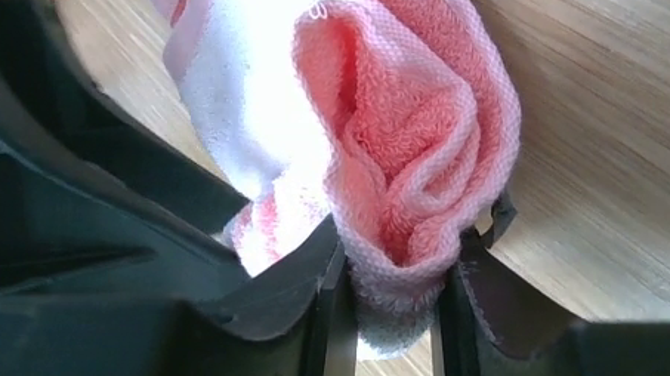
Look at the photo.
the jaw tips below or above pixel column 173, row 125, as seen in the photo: below
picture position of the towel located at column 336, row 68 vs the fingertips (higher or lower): higher
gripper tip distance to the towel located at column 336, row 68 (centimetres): 4.0
